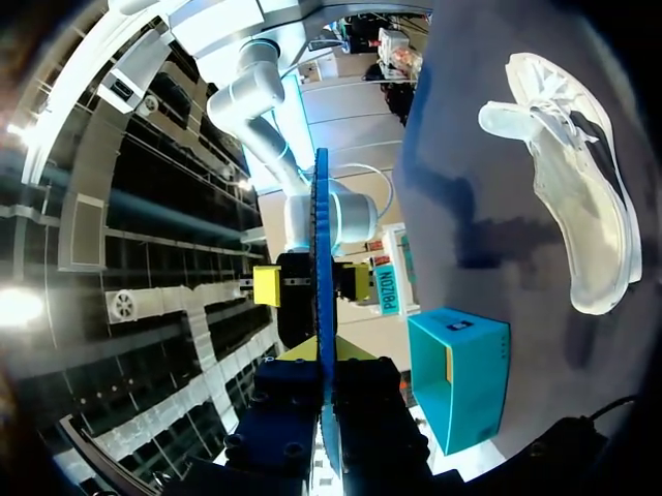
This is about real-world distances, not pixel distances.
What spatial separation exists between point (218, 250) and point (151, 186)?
2.599 m

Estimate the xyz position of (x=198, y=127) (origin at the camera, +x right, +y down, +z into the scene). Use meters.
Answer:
(-3.378, -3.245, 4.210)

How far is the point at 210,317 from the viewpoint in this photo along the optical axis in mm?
4388

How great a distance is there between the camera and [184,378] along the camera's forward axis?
10.448 ft

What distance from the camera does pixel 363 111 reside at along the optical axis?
219.8 cm

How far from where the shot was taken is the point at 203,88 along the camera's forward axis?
158.96 inches

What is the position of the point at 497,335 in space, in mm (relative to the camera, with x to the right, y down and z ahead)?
(318, 155, 301)

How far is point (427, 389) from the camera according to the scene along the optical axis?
59.8cm

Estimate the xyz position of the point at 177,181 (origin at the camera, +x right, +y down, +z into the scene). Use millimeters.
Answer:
(-3294, -1563, 3734)

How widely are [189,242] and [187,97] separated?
372.9 centimetres

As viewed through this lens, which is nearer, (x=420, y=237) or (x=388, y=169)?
(x=420, y=237)

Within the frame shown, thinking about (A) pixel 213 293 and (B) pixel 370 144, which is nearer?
(B) pixel 370 144

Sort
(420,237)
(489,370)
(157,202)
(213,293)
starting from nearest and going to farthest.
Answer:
1. (489,370)
2. (420,237)
3. (157,202)
4. (213,293)

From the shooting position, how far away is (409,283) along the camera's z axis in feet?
6.321

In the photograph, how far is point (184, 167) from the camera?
3.891 metres

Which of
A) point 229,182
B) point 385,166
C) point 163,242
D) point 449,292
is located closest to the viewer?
point 449,292

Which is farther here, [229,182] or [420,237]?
[229,182]

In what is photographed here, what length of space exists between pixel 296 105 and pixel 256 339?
604.3 cm

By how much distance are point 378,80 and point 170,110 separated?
456.8 centimetres

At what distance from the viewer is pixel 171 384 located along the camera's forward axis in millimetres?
2807

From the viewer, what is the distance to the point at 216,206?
16.302 feet

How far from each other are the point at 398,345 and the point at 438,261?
2095 mm

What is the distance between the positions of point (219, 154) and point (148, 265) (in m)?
3.626
